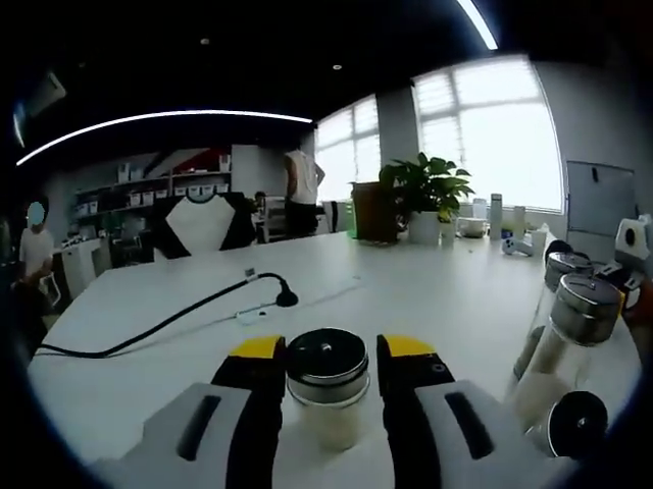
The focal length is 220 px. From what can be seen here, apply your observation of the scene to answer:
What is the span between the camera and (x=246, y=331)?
0.261 metres

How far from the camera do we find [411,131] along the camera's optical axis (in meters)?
2.403

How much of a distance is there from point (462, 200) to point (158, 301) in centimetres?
258.7

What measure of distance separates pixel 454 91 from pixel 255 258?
2.781 m

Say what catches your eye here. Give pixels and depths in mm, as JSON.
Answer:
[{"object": "metal-lidded bottle", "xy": [328, 387], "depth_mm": 82}, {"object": "white table", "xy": [429, 295], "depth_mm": 352}]

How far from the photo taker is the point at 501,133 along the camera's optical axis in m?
1.520

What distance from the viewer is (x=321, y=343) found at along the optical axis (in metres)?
0.105

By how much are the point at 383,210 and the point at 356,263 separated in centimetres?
37.2

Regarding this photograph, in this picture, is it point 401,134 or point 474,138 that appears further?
point 401,134

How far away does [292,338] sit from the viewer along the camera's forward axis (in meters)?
0.250

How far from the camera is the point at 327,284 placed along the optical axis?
439mm

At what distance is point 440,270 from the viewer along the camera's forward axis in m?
0.486

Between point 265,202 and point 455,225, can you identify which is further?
point 265,202

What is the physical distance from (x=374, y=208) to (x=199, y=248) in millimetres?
771

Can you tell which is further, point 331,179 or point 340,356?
point 331,179

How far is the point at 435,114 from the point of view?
2112 millimetres

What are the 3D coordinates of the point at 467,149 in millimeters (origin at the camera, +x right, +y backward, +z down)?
(1521, -1904, -1046)

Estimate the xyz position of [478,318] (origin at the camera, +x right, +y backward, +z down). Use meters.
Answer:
(0.217, -0.252, 0.114)
